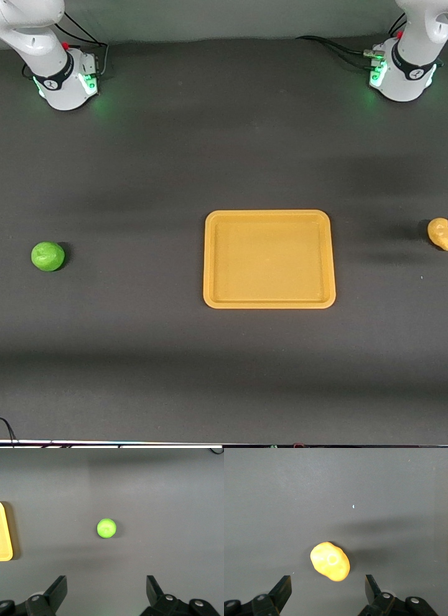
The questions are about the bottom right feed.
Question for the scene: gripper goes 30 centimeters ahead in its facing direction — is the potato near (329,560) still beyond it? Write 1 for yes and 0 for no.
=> 0
